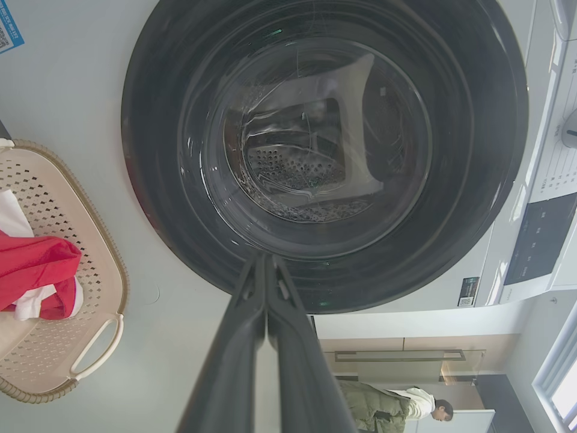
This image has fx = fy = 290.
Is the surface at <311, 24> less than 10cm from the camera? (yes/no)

no

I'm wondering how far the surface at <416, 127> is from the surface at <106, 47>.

0.372m

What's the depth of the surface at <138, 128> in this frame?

0.329m

